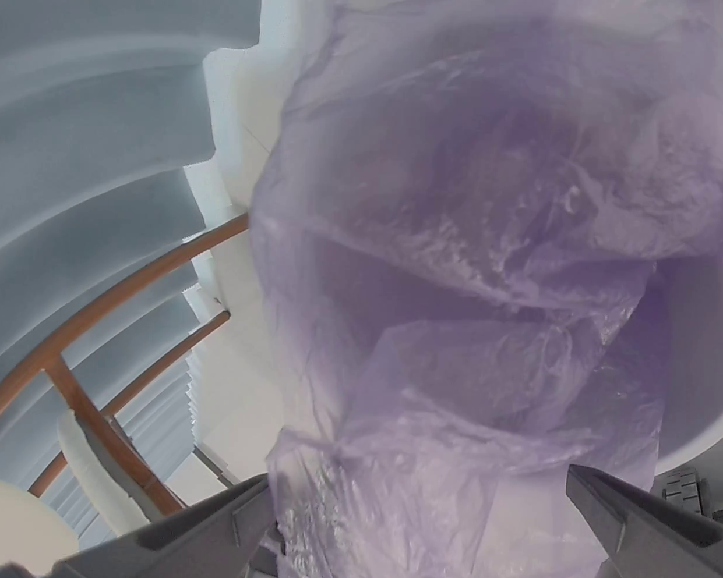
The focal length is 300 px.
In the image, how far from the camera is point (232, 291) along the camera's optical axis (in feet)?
2.328

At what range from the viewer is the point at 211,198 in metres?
0.576

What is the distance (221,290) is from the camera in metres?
0.733

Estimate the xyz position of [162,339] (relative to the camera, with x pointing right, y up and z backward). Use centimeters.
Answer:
(-52.7, -11.5, -74.2)

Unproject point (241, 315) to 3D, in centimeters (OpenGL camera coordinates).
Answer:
(-30.1, -6.1, -75.3)

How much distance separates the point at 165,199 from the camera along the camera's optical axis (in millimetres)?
509

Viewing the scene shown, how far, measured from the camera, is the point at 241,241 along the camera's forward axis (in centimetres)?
60.8

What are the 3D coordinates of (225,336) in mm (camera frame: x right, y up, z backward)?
(-401, -129, -869)

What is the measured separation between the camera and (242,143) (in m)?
0.478

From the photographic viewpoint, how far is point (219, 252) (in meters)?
0.664

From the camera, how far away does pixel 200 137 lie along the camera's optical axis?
17.07 inches

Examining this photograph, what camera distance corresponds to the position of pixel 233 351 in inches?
34.74
